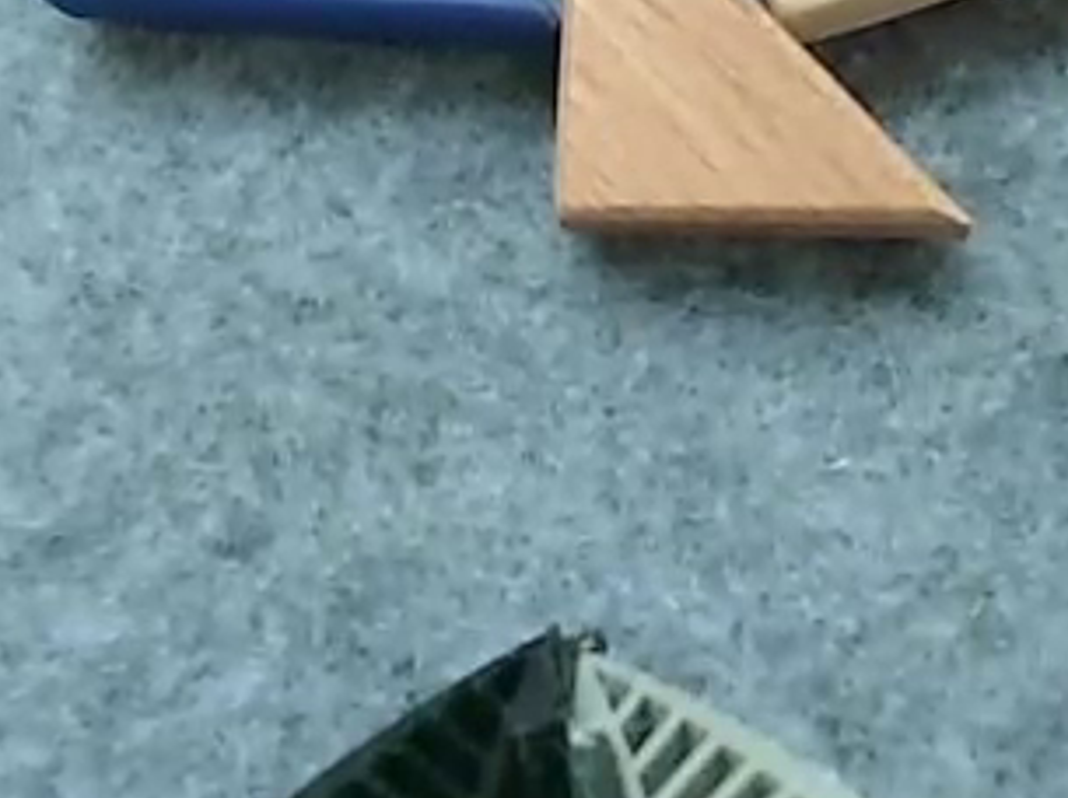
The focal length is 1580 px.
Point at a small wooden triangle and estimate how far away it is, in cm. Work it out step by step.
Pixel: (702, 127)
Opposite edges: (574, 226), (779, 25)
Span in the image = √((779 - 574)² + (226 - 25)²) = 287 px
True span ≈ 2.3 cm
Distance from the camera = focal length · true span / span in the image = 1580 · 2.3 / 287 = 12.7 cm
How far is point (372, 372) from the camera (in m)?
0.141
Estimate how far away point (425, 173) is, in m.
0.142
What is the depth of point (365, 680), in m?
0.139
